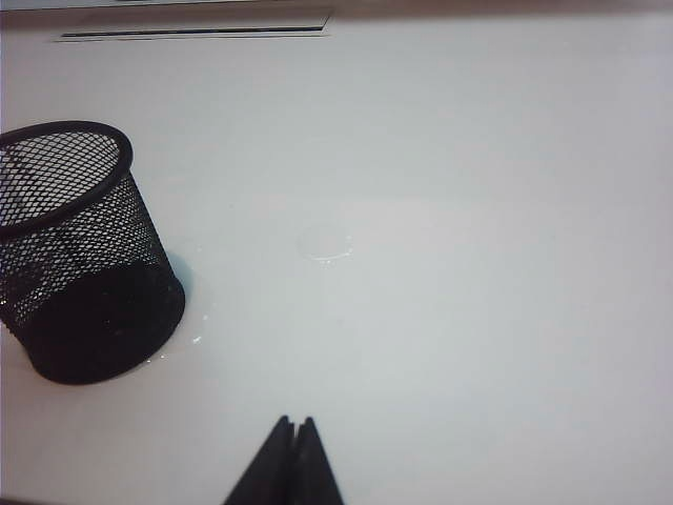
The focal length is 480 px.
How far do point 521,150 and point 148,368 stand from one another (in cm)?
29.6

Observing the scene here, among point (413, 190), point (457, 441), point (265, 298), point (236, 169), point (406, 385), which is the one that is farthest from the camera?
point (236, 169)

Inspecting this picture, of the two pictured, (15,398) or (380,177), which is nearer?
(15,398)

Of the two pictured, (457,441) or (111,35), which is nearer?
(457,441)

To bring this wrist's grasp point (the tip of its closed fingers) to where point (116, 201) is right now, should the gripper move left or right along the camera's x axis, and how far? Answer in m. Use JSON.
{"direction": "left", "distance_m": 0.086}

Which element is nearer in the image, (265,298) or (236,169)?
(265,298)

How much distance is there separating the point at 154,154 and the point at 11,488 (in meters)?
0.271

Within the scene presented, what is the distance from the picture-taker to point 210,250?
30.6cm

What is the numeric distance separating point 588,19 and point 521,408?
527 mm

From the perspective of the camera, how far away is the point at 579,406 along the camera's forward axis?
0.692ft

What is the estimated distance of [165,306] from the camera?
25.2 centimetres

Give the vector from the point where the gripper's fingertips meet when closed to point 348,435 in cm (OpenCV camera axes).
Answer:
(1.2, 4.3, 11.3)

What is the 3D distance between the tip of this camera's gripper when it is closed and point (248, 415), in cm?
13.3

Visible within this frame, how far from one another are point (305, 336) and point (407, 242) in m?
0.092

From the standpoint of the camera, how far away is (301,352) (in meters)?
0.243

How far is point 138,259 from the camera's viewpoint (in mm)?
224

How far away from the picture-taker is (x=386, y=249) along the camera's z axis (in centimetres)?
29.4

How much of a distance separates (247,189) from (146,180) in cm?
8.4

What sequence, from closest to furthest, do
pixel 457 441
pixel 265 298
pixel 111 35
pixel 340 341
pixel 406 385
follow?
pixel 457 441 < pixel 406 385 < pixel 340 341 < pixel 265 298 < pixel 111 35

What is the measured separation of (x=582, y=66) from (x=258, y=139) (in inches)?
12.63

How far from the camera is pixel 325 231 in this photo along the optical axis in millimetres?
311

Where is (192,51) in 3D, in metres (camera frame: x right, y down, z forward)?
(-0.179, -0.240, 0.576)

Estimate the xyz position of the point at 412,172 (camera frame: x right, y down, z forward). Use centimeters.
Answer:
(5.2, -5.9, 35.5)

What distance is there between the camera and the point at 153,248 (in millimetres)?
234

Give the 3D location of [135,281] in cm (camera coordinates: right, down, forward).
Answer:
(-9.9, 1.4, 22.9)

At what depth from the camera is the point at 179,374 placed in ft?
0.783

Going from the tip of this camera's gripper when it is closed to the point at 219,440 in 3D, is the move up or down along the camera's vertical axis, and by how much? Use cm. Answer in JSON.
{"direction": "down", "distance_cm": 4.6}
